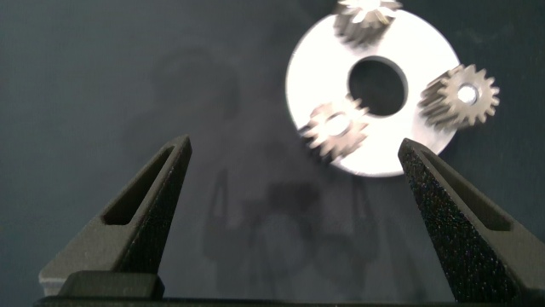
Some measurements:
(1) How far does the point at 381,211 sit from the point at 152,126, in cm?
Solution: 19.0 cm
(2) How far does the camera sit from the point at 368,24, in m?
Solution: 0.194 m
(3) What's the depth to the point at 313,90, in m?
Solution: 0.214 m
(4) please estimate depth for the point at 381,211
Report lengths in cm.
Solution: 21.4 cm
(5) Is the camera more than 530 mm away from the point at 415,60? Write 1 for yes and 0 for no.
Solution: 0
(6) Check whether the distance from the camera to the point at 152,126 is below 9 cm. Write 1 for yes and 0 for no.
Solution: 0
